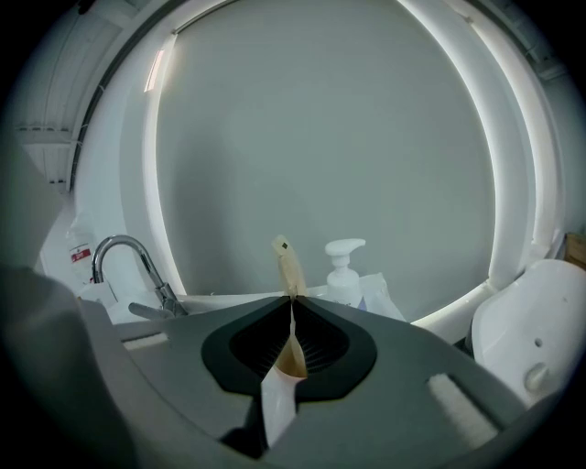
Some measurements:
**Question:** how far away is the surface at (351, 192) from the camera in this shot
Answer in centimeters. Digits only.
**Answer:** 35.9

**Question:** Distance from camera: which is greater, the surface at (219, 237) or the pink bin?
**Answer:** not in view

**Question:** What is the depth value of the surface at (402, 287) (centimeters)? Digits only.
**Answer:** 38.9

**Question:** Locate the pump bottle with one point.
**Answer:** (343, 272)

